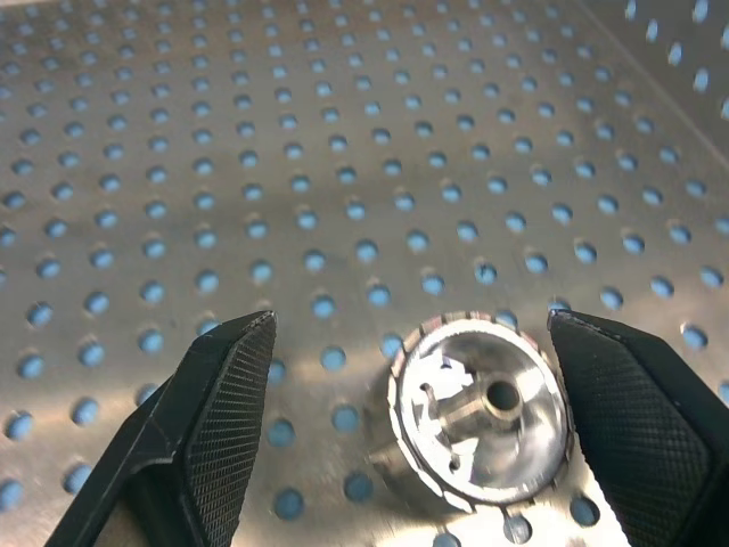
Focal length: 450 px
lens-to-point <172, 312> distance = 13.7 centimeters
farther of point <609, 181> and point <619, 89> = Point <619, 89>
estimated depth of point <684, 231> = 15.2 centimeters
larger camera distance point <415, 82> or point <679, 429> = Point <415, 82>
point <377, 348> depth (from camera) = 13.0 centimeters
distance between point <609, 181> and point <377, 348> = 10.7 centimeters
